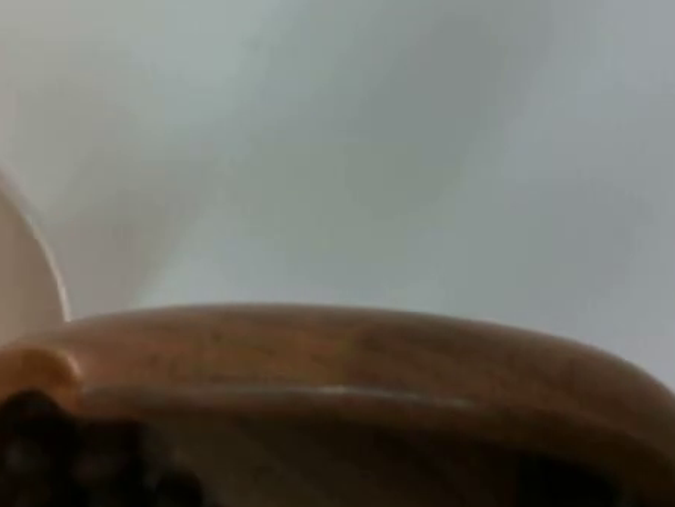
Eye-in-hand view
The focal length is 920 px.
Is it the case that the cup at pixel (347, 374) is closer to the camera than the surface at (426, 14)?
yes

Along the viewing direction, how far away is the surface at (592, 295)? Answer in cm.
~37.4 cm

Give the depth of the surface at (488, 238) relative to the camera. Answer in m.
~0.375 m

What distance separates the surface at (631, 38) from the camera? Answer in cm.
~38.8 cm

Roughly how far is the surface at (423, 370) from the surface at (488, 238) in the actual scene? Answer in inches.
~11.2 in

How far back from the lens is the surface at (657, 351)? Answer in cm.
~37.3 cm

